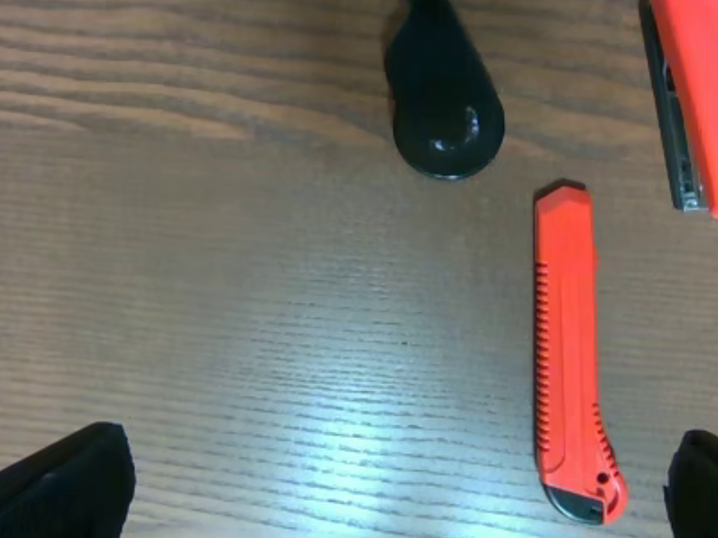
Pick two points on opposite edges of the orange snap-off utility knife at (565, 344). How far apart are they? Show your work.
Actual size: about 14.6 cm
Edges: (547, 194), (588, 523)
Apparent size = sqrt((588 - 547)^2 + (523 - 194)^2) = 332 px
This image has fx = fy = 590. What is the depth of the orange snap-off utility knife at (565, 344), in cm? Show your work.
Depth = focal length * actual size / apparent size = 590 * 14.6 / 332 = 25.9 cm
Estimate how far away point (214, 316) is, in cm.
26.8
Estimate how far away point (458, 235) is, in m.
0.263
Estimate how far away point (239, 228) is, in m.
0.265
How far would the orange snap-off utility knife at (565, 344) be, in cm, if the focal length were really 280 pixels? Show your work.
Depth = focal length * actual size / apparent size = 280 * 14.6 / 332 = 12.3 cm
